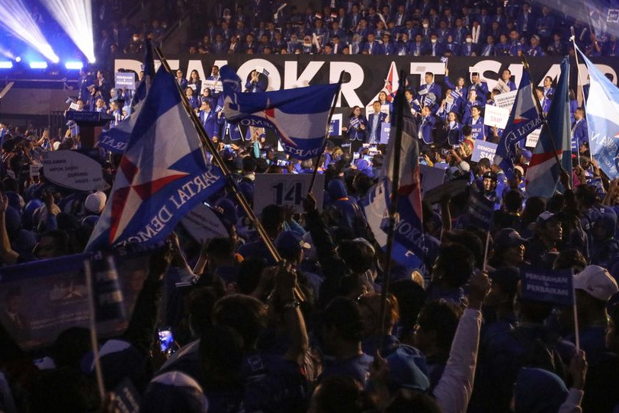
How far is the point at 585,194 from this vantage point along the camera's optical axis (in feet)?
30.4

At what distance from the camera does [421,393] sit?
2973 millimetres

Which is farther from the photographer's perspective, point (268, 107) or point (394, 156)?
point (268, 107)

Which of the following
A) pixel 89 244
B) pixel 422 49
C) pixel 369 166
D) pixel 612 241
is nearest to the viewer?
pixel 89 244

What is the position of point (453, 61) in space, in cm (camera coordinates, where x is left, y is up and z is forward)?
(-357, 361, 2336)

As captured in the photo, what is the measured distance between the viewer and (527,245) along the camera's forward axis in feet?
24.6

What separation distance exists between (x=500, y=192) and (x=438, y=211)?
148 inches

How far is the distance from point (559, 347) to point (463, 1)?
23558 mm

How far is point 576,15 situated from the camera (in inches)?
993

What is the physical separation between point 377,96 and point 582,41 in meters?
5.54

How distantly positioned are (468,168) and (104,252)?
9224 mm

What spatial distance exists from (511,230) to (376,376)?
3.84 m

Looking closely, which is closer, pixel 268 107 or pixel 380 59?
pixel 268 107

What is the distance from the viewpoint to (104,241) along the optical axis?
482 centimetres

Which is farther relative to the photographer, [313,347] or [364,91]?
[364,91]

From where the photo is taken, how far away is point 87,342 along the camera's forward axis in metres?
3.84

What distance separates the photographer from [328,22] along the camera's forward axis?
84.9ft

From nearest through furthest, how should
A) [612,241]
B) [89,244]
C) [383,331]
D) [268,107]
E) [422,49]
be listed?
[383,331], [89,244], [612,241], [268,107], [422,49]

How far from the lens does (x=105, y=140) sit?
10316mm

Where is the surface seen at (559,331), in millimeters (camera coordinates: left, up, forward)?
(-1395, -696, 5244)

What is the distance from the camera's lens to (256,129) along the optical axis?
2140 centimetres

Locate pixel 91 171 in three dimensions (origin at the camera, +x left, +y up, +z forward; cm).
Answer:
(199, 32, 857)

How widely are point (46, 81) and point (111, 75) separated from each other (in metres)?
2.77
